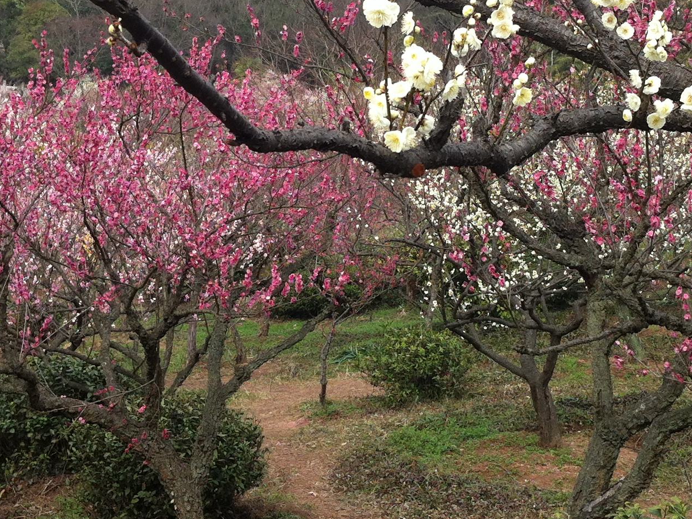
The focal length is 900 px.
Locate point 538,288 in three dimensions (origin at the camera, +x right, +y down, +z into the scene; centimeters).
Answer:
(176, 26, 822)

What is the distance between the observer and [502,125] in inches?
89.7

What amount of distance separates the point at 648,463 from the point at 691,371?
1.92 ft

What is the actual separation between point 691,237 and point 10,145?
242 inches

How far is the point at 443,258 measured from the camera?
26.0 feet

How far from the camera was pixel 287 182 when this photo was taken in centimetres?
689

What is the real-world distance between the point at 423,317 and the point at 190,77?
314 inches

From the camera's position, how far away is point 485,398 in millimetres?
10375

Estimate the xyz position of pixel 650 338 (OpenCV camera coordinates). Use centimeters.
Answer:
(394, 101, 1153)

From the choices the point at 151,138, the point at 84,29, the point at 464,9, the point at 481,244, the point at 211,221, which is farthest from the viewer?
the point at 84,29

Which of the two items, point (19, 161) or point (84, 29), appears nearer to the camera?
point (19, 161)

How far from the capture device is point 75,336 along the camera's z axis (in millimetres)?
6621

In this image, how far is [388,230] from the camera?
12.9m

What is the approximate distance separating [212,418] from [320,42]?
13.5ft

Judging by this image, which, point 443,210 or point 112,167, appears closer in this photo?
point 112,167

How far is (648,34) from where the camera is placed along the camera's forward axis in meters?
2.70

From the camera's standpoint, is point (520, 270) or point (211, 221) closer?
point (211, 221)

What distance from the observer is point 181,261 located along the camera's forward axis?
5.92m

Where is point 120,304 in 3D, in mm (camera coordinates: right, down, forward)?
(-1484, 295, 6067)

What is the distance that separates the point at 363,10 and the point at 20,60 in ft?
88.6

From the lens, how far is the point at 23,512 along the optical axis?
7.07 m

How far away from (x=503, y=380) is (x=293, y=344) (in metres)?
5.11

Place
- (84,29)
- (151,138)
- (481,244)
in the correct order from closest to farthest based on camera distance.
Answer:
(151,138), (481,244), (84,29)
